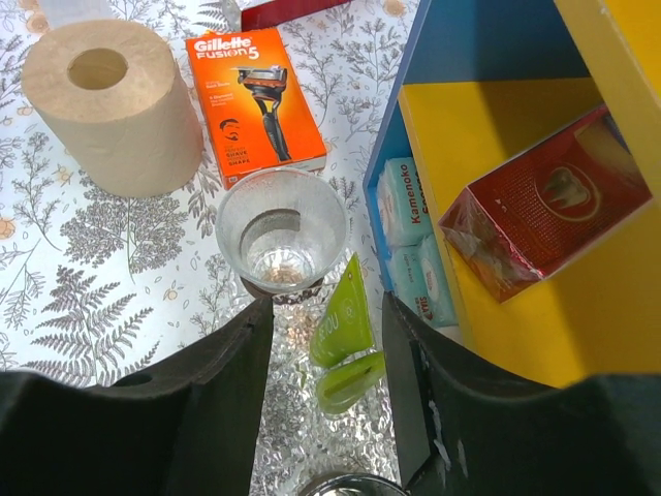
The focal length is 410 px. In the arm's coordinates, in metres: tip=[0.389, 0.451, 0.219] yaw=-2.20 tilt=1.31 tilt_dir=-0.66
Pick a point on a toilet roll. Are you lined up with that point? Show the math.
Toilet roll: at (104, 72)
Going straight down, the gripper lands at: (302, 377)
Gap right in the picture ~ -0.166 m
Gap up in the picture ~ 0.212 m
Picture right, in the arm's axes = (cos(yaw), sin(yaw)) = (cos(-2.20), sin(-2.20)) = (-0.589, -0.808)
Picture up, in the arm's axes = (-sin(yaw), cos(yaw)) = (0.808, -0.589)
Move = gap right * picture right + gap up * picture up = -0.166 * (-0.589, -0.808) + 0.212 * (0.808, -0.589) = (0.269, 0.009) m
Target = tip + move = (0.389, 0.451) + (0.269, 0.009) = (0.658, 0.460) m
Length of the move = sqrt(0.269**2 + 0.009**2) = 0.269 m
Lined up (within 0.02 m)? 0.269 >= 0.02, so no
